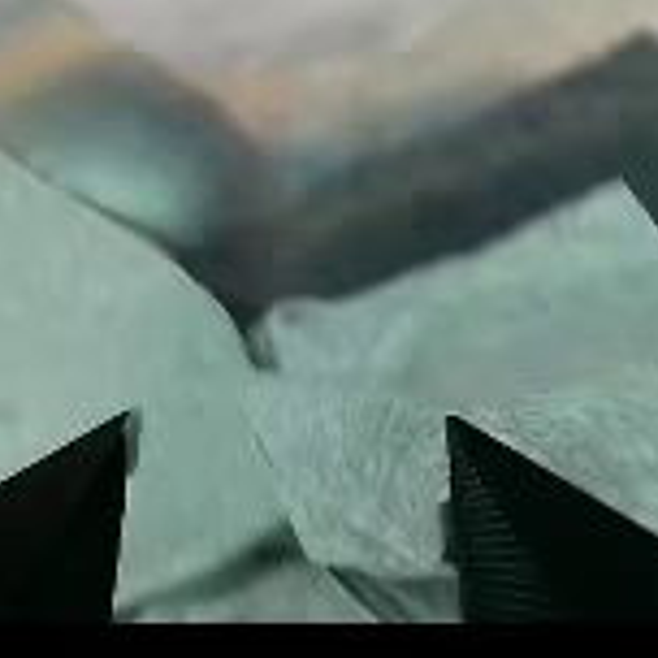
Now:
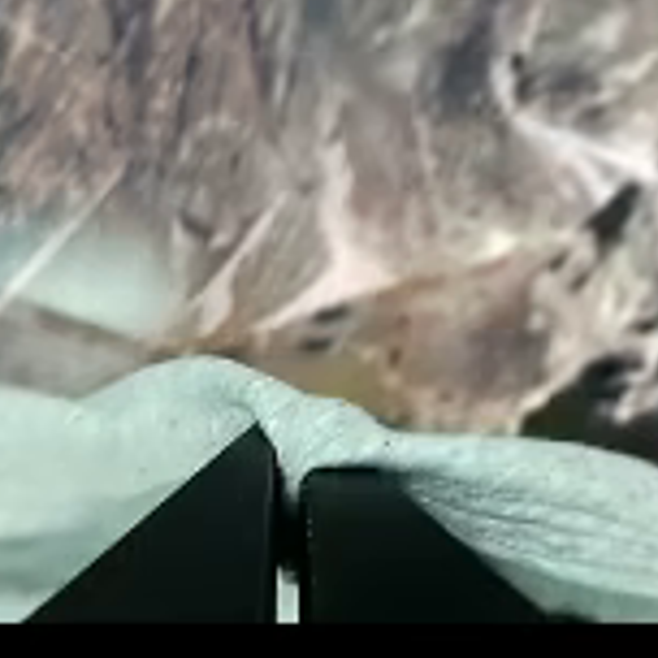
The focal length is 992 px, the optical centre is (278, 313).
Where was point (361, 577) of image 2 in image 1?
on the gripper
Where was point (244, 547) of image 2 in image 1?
on the gripper
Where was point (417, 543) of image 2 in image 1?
on the gripper
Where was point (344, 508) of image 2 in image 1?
on the gripper
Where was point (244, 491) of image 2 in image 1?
on the gripper
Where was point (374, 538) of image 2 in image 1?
on the gripper
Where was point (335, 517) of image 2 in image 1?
on the gripper
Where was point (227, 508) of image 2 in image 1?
on the gripper
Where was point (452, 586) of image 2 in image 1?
on the gripper
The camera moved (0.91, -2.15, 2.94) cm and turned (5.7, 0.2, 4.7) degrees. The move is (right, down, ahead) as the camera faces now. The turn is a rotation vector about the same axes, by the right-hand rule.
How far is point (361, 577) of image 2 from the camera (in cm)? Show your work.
In image 1: it moves with the camera, so can't triangulate
Depth ≈ 13.1 cm
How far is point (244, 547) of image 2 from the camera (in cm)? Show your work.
In image 1: it moves with the camera, so can't triangulate
Depth ≈ 13.9 cm
